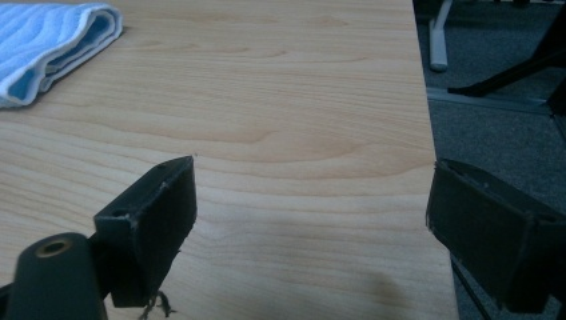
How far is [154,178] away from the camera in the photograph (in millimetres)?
78

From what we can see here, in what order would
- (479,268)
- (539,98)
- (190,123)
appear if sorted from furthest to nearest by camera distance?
(539,98), (190,123), (479,268)

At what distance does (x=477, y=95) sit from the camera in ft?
3.85

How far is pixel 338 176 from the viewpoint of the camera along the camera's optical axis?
15.4cm

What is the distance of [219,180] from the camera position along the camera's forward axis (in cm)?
15.5

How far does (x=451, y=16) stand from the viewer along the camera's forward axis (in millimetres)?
1698

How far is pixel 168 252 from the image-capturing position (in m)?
0.08

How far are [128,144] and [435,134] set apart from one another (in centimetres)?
110.5

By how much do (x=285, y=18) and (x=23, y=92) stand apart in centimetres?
22.4

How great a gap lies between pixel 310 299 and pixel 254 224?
41 millimetres

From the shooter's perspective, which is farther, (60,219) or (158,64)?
(158,64)

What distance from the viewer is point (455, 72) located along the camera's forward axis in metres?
1.31

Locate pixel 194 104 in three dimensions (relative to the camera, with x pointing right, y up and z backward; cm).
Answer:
(-6.1, 3.8, -20.0)

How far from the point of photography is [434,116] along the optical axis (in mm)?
1121

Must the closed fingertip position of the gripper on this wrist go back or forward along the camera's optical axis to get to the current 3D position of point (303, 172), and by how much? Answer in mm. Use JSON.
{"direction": "forward", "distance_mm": 44}

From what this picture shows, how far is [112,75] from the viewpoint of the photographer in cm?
22.9

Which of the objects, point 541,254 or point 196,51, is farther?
point 196,51

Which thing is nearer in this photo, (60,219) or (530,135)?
(60,219)

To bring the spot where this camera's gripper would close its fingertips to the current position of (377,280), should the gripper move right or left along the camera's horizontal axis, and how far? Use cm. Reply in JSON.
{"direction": "right", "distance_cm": 3.0}

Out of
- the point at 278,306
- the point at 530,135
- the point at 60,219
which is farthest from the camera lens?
the point at 530,135

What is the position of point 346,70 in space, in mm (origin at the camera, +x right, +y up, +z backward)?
(49, 69, -222)

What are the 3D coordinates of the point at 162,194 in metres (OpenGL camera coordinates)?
(-0.030, -0.009, -0.073)

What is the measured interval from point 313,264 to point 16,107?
23.3 centimetres

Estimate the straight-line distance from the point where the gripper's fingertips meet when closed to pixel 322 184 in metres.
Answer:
0.04

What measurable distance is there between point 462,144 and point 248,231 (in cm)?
110.3

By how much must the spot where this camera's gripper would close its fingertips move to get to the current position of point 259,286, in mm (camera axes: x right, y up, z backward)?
(-18, -45, -6)

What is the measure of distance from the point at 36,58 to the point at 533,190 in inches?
46.46
